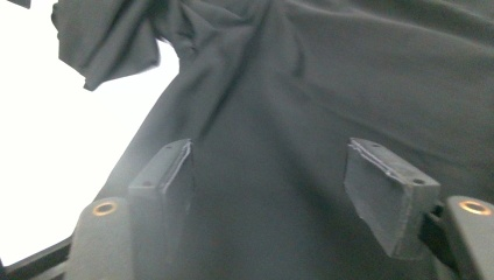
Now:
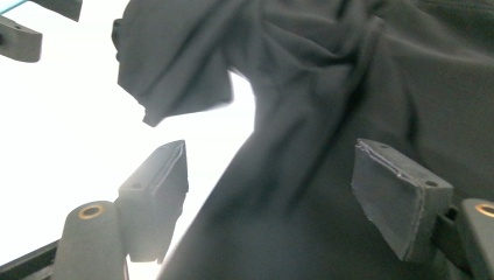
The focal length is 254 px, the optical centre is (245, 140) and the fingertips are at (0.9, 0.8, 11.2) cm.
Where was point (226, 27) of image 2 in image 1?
[151, 1]
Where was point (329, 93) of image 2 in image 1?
[235, 49]
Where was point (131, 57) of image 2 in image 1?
[70, 34]
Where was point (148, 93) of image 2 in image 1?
[86, 64]
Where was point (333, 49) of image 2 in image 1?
[241, 13]
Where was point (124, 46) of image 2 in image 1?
[63, 24]
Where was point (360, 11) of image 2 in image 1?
out of view
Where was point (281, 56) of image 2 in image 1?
[196, 21]
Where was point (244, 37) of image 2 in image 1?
[165, 9]
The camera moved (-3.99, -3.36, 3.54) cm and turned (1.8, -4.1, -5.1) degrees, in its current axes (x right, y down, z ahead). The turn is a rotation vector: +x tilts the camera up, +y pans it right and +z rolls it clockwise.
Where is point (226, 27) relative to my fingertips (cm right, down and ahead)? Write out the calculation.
Same point in image 1: (151, 1)
Lens distortion: small
Corrected for the turn = (151, 1) rotated by (-1.8, 4.1, 5.1) degrees = (184, 7)
Shift in x = 184 - 226 = -42 px
Pixels from centre = 184 - 245 = -61 px
Depth = (focal length * move right - pixels from centre * move ahead) / shift = (254 * (-3.99) - (-61) * 3.54) / (-42) = (-1013.46 - (-215.94)) / (-42) = -797.52 / (-42) = 19.0 cm
Right of the camera = (x - centre x) * depth / focal length = (226 - 245) * 19.0 / 254 = -1.4 cm
Down from the camera = (y - centre y) * depth / focal length = (27 - 140) * 19.0 / 254 = -8.5 cm
Offset = (right, down, depth) - fingertips = (-1.4, -8.5, 19.0) - (0.9, 0.8, 11.2) = (-2.3, -9.3, 7.8) cm
Would closing now pinch that exact spot? no
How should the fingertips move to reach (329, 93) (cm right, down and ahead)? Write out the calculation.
Same point in image 1: (235, 49)
Lens distortion: small
Corrected for the turn = (235, 49) rotated by (-1.8, 4.1, 5.1) degrees = (261, 58)
Shift in x = 261 - 329 = -68 px
Pixels from centre = 261 - 245 = 16 px
Depth = (focal length * move right - pixels from centre * move ahead) / shift = (254 * (-3.99) - 16 * 3.54) / (-68) = (-1013.46 - 56.64) / (-68) = -1070.1 / (-68) = 15.7 cm
Right of the camera = (x - centre x) * depth / focal length = (329 - 245) * 15.7 / 254 = 5.2 cm
Down from the camera = (y - centre y) * depth / focal length = (93 - 140) * 15.7 / 254 = -2.9 cm
Offset = (right, down, depth) - fingertips = (5.2, -2.9, 15.7) - (0.9, 0.8, 11.2) = (4.3, -3.7, 4.5) cm
Would closing now pinch that exact spot? no
